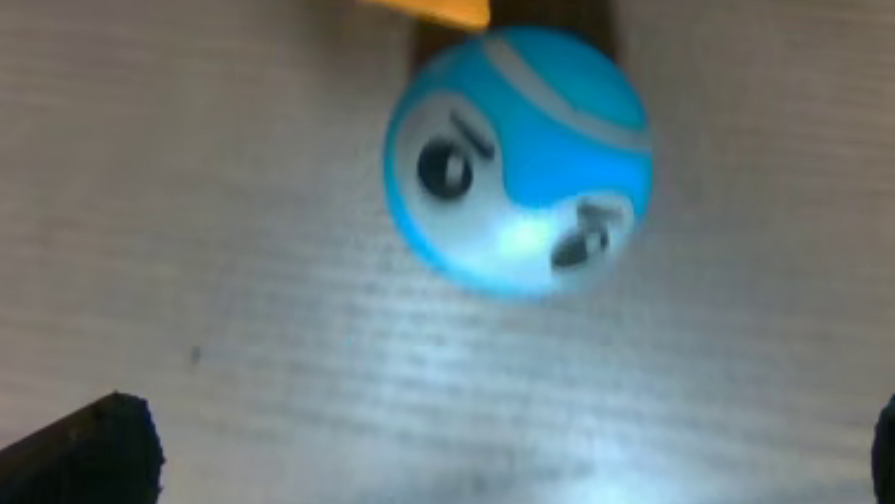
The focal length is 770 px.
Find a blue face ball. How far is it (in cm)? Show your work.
Pixel: (519, 156)
Edges: (385, 161), (651, 161)
Apparent size = 651 - 385 = 266 px
Physical size ≈ 5.3 cm
Depth = focal length × physical size / apparent size = 770 × 5.3 / 266 = 15.3 cm
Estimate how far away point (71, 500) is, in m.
0.08
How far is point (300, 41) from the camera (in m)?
0.20
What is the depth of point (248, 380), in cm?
21.5
